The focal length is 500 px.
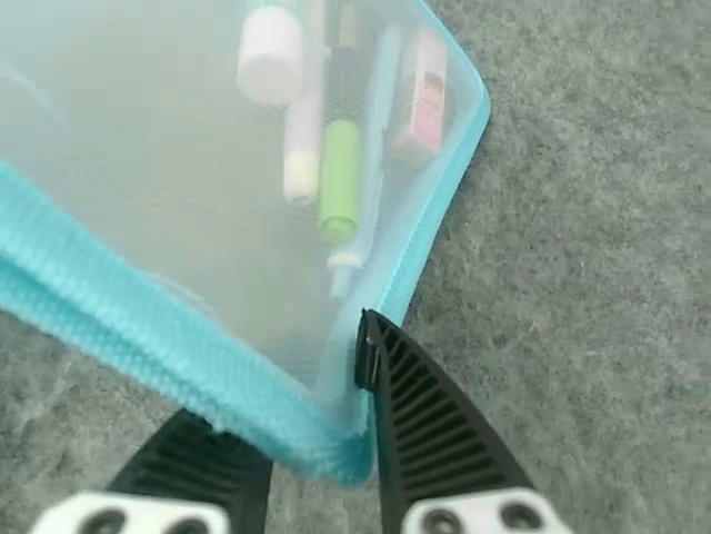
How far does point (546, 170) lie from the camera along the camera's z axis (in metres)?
0.225

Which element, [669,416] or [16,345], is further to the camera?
[669,416]

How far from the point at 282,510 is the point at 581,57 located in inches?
9.26

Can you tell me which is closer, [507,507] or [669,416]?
[507,507]

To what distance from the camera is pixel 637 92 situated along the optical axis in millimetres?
239

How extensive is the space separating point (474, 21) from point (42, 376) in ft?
0.751

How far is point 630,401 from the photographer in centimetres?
21.4

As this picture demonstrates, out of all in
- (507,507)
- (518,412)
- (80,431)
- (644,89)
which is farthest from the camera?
(644,89)

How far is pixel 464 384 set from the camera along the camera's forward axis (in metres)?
0.203

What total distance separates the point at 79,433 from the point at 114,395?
0.017 meters

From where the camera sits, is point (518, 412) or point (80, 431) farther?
point (518, 412)

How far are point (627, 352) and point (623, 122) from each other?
106 mm

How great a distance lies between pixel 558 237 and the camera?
0.724 feet

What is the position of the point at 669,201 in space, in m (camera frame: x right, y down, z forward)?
(0.141, -0.030, 0.233)

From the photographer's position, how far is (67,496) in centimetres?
17.2

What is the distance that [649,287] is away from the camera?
224mm

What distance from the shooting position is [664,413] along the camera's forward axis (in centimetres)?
21.6

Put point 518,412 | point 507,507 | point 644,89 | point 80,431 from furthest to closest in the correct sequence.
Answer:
point 644,89 > point 518,412 > point 80,431 > point 507,507

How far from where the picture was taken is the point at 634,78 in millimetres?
240

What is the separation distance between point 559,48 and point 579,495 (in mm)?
197

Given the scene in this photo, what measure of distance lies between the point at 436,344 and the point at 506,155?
90 mm

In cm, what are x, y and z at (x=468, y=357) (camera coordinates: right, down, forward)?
(4.2, 3.7, 20.5)

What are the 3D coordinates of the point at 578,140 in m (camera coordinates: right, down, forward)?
(0.097, -0.058, 0.230)
